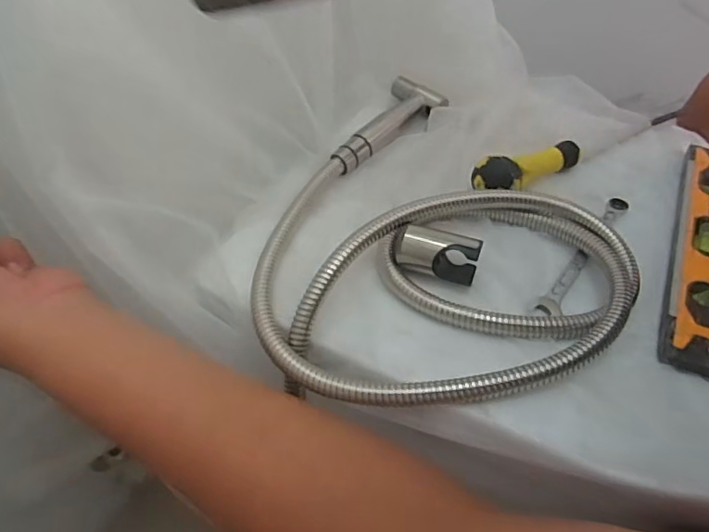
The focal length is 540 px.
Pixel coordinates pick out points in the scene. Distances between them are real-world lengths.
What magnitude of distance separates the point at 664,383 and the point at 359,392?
175 millimetres

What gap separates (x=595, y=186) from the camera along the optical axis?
427mm

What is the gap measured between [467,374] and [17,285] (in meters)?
0.254

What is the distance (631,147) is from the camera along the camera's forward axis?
455mm

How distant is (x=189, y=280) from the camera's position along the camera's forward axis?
34.4 cm

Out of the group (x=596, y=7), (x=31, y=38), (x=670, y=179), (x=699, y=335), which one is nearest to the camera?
(x=31, y=38)

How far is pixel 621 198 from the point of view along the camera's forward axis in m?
0.417

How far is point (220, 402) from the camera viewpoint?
0.278 m

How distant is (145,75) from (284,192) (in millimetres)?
132

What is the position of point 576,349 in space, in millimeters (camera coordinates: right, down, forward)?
(125, 47, 306)

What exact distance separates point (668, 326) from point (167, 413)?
0.290m

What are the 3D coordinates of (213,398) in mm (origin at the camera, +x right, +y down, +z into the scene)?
(-73, 68, 280)

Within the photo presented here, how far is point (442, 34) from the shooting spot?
1.547ft

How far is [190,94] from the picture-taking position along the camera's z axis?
33.3 centimetres

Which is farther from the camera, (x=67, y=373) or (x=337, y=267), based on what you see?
(x=337, y=267)

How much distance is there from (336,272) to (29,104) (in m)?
0.186

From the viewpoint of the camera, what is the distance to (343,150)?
435mm

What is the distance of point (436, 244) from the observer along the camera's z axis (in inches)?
13.93

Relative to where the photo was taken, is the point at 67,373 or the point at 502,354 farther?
the point at 502,354

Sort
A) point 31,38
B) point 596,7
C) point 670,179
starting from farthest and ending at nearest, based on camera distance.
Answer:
1. point 596,7
2. point 670,179
3. point 31,38

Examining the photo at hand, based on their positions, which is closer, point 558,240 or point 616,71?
point 558,240

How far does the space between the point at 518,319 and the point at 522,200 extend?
101 millimetres

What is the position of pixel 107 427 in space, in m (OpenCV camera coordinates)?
(-0.123, 0.081, 0.269)
